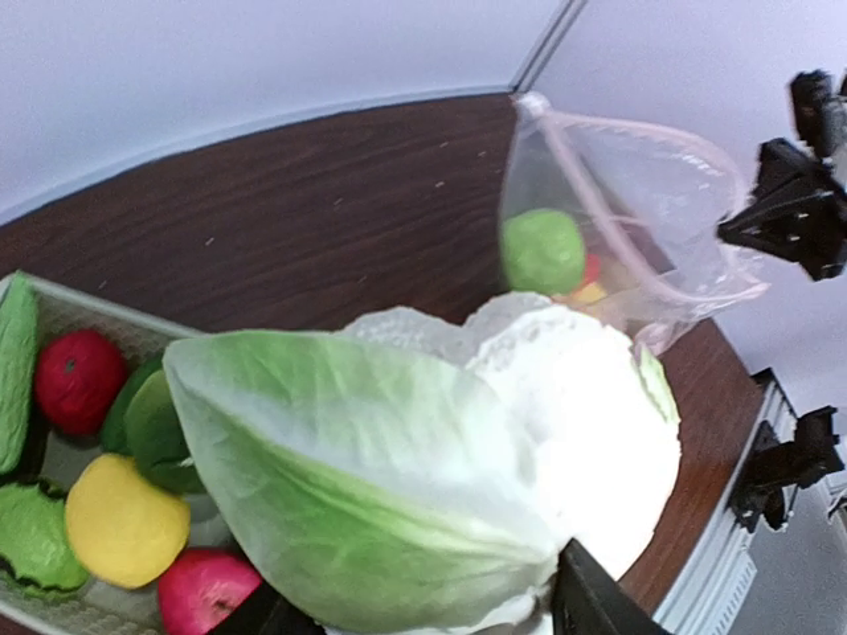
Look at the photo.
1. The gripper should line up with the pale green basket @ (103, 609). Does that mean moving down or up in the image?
down
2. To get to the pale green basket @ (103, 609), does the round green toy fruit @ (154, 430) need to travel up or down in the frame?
down
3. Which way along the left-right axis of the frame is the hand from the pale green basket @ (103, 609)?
right
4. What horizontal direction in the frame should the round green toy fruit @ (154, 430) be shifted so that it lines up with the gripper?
right
